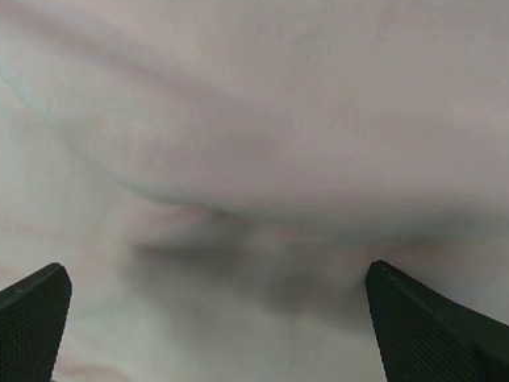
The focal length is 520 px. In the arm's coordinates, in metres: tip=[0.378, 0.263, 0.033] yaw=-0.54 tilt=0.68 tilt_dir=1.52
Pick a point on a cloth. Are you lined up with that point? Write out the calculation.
Cloth: at (216, 98)
Spot straight below the gripper: (236, 253)
Gap right in the image ~ -0.005 m
Gap up in the image ~ 0.048 m
Image right, in the arm's axes = (cos(yaw), sin(yaw)) = (cos(-0.54), sin(-0.54)) = (0.858, -0.514)
Image up, in the arm's axes = (-sin(yaw), cos(yaw)) = (0.514, 0.858)
Move = gap right * image right + gap up * image up = -0.005 * (0.858, -0.514) + 0.048 * (0.514, 0.858) = (0.020, 0.044) m
Target = tip + move = (0.378, 0.263) + (0.020, 0.044) = (0.398, 0.307) m
Length of the move = sqrt(0.020**2 + 0.044**2) = 0.048 m
Lined up (within 0.02 m)? 0.048 >= 0.02, so no
